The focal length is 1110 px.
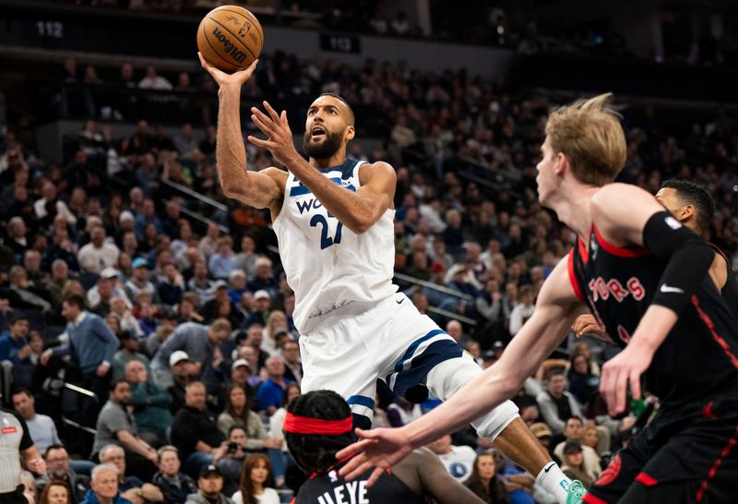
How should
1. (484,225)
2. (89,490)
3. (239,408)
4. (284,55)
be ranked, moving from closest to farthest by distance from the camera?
(89,490)
(239,408)
(484,225)
(284,55)

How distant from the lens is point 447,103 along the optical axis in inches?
1128

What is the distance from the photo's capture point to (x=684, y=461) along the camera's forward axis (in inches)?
153

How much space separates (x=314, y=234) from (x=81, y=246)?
34.7 ft

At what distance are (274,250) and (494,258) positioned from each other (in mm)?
3917

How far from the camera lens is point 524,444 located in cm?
599

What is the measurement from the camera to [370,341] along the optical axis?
21.5 feet

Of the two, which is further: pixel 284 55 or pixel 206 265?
pixel 284 55

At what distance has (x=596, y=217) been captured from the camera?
3.98 meters

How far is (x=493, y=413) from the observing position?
19.9 feet

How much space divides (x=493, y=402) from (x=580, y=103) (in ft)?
3.93

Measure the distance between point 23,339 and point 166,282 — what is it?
3006 mm

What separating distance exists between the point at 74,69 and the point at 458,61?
12.5 meters

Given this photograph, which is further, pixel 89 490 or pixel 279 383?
pixel 279 383

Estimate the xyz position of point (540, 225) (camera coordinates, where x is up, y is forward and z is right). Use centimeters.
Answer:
(52, 2203, 339)

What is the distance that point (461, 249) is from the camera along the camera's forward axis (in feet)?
69.5

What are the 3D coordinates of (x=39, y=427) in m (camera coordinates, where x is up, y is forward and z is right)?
(-1.77, 11.20, -3.32)

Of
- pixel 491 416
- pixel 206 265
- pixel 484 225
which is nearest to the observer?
pixel 491 416

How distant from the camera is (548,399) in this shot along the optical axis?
14.4 m

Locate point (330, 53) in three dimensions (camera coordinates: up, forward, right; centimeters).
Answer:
(521, 2914, -100)

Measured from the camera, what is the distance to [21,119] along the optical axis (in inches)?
950

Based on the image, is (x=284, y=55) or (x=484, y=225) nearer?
(x=484, y=225)

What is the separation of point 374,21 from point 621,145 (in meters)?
27.3
